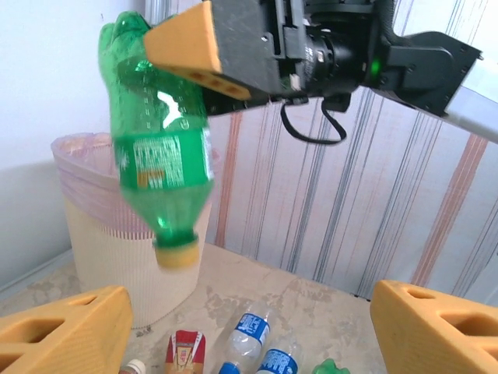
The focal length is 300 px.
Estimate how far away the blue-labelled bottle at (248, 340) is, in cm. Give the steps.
Physical span ≈ 5.7 cm
Endpoints: (231, 333), (263, 347)
Span in the image = sqrt((263 - 231)^2 + (347 - 333)^2) = 35 px
Distance = focal length * physical span / span in the image = 300 * 5.7 / 35 = 48.9 cm
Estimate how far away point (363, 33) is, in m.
0.242
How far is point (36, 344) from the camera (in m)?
0.061
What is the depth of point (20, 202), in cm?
64.9
